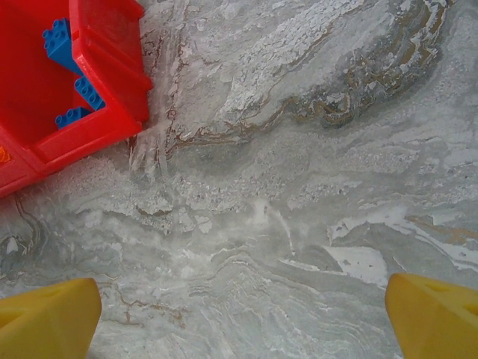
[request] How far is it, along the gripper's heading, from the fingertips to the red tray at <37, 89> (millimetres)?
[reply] 231
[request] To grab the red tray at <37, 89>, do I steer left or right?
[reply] left
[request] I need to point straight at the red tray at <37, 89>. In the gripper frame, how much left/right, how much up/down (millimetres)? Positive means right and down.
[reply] [-202, -31]
